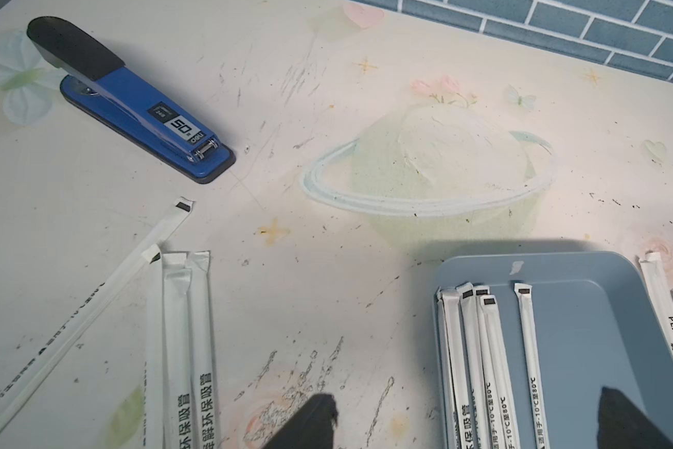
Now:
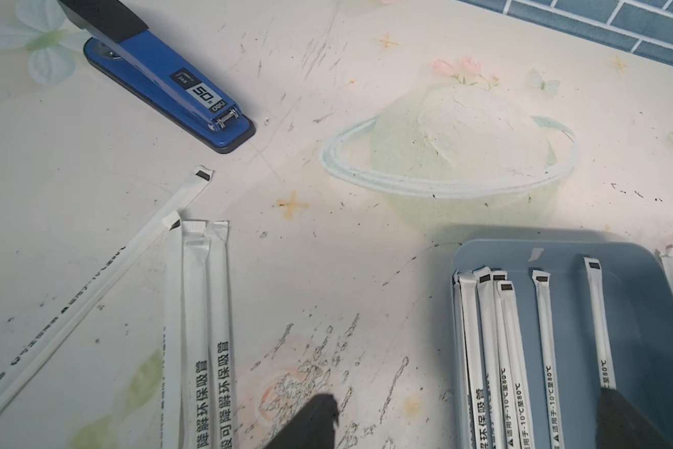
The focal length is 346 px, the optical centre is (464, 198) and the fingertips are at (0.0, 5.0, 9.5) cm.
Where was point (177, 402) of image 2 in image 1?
[159, 438]
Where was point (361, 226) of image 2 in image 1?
[343, 249]
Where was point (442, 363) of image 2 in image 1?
[427, 381]
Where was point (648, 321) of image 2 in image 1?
[629, 326]
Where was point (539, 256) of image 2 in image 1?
[520, 269]
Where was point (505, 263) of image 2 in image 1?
[487, 278]
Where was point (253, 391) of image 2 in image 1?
[237, 422]
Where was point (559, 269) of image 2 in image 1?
[540, 280]
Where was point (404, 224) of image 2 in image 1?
[387, 244]
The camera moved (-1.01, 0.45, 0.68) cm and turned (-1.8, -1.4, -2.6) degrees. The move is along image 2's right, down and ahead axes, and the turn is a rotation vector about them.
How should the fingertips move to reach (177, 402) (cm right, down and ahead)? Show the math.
Match in image 1: (159, 438)
Lens distortion: small
Without the rotation = (159, 438) rotated by (1.8, 1.4, 2.6) degrees = (170, 404)
Shift in x = 170 - 177 = -7 px, too small to triangulate
Estimated depth ≈ 20.5 cm
Right of the camera ≈ -17.1 cm
Down from the camera ≈ 11.3 cm
Offset = (right, down, depth) - fingertips = (-17.1, 11.3, 20.5) - (0.0, 5.0, 9.5) = (-17.1, 6.3, 11.0) cm
If I closed now, would that point be between the fingertips? no
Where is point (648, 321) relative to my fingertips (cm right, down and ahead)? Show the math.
Match in image 1: (629, 326)
Lens distortion: small
Without the rotation = (629, 326) rotated by (1.8, 1.4, 2.6) degrees = (632, 323)
Shift in x = 632 - 648 = -16 px
Pixels from centre = 632 - 464 = 168 px
Depth = (focal length · move right - pixels from centre · move ahead) / shift = (346 · (-1.01) - 168 · 0.68) / (-16) = (-349.46 - 114.24) / (-16) = -463.7 / (-16) = 29.0 cm
Right of the camera ≈ 15.5 cm
Down from the camera ≈ 9.5 cm
Offset = (right, down, depth) - fingertips = (15.5, 9.5, 29.0) - (0.0, 5.0, 9.5) = (15.5, 4.5, 19.5) cm
If I closed now, would that point be between the fingertips? no
